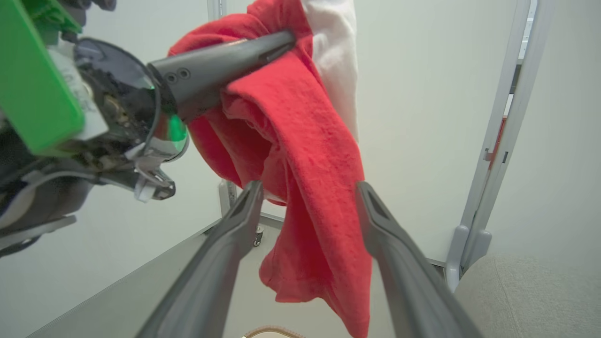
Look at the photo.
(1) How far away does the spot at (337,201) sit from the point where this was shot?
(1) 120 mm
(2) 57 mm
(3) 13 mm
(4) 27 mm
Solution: 1
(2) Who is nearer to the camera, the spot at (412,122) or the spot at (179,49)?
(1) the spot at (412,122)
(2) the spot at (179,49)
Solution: 2
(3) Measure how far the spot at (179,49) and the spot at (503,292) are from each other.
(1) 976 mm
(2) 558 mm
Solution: 2
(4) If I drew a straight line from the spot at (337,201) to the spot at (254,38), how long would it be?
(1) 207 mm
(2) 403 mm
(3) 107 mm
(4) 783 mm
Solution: 3
